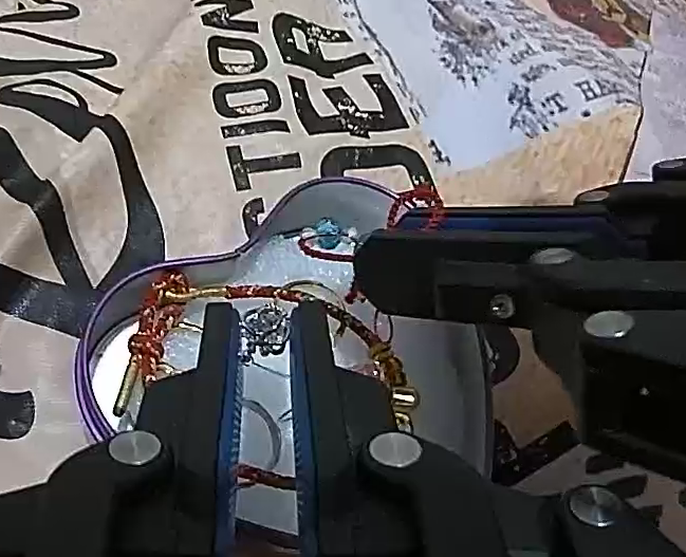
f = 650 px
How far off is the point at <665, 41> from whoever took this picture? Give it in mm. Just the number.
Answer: 346
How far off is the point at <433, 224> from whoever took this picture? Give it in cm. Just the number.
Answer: 14.3
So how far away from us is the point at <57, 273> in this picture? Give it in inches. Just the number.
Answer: 6.5
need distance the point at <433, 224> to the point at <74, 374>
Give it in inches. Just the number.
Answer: 3.9
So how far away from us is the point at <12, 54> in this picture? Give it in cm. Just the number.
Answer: 22.6
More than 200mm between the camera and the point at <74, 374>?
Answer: No.
